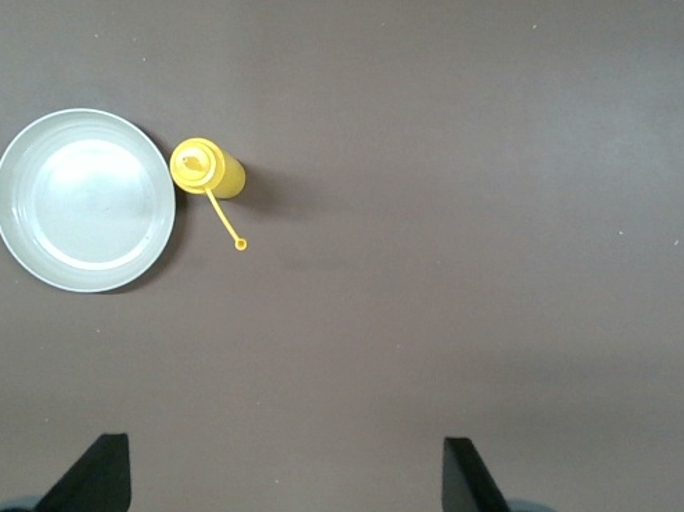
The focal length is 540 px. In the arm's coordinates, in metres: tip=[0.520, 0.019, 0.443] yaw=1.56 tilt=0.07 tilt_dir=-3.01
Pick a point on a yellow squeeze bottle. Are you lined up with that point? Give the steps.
Yellow squeeze bottle: at (207, 169)
Spot straight below the gripper: (317, 289)
Offset right in the picture ~ -0.087 m
Offset up in the picture ~ 0.120 m
Picture right, in the arm's axes = (cos(yaw), sin(yaw)) = (cos(1.56), sin(1.56)) = (0.011, 1.000)
Picture up, in the arm's axes = (-sin(yaw), cos(yaw)) = (-1.000, 0.011)
Move = offset right * picture right + offset up * picture up = -0.087 * (0.011, 1.000) + 0.120 * (-1.000, 0.011) = (-0.121, -0.086) m
New position = tip + move = (0.520, 0.019) + (-0.121, -0.086) = (0.399, -0.067) m
Distance to move = sqrt((-0.121)**2 + (-0.086)**2) = 0.148 m
Lined up (within 0.02 m)? 0.148 >= 0.02, so no
